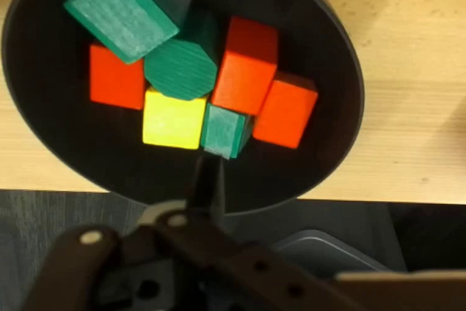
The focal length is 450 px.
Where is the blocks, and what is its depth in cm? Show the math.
Location: (174, 120)
Opposite edges: (143, 115), (202, 124)
Size in the image = √((202 - 143)² + (124 - 115)²) = 60 px
Physical size ≈ 3.4 cm
Distance = focal length · physical size / size in the image = 450 · 3.4 / 60 = 25.5 cm
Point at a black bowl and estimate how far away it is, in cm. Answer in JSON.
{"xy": [49, 60], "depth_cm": 22.6}
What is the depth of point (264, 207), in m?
0.270
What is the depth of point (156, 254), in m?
0.110
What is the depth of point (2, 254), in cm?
222.7
